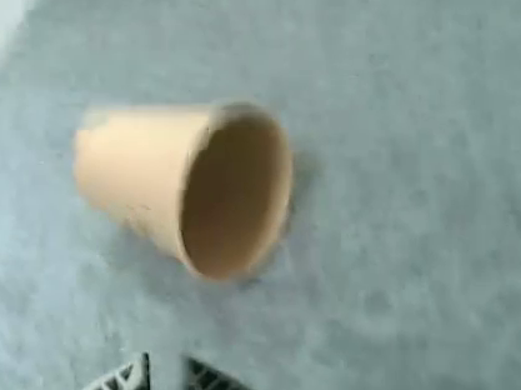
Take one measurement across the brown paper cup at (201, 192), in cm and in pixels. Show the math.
Actual size ≈ 9.5 cm
Opposite edges: (85, 197), (290, 189)
Apparent size = √((290 − 85)² + (197 − 189)²) = 205 px
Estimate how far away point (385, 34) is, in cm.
31.7
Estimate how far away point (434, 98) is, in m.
0.284
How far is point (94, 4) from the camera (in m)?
0.429
